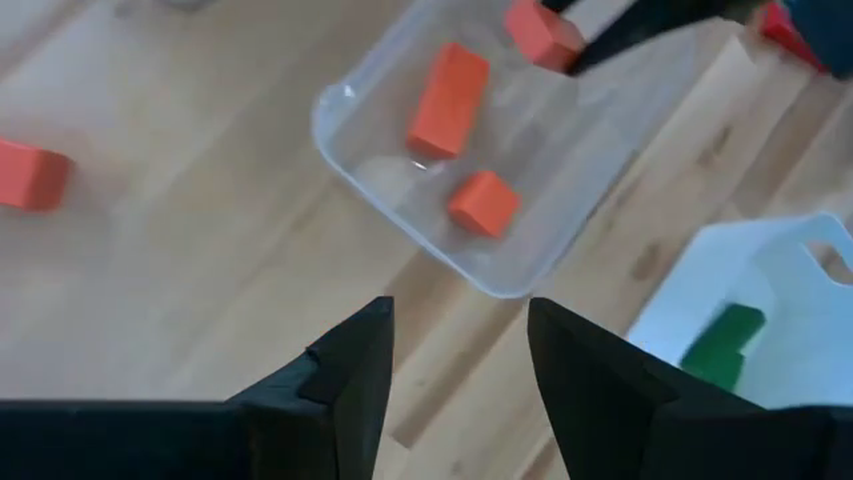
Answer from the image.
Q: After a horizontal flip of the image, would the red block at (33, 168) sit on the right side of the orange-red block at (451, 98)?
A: yes
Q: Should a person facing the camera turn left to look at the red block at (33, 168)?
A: no
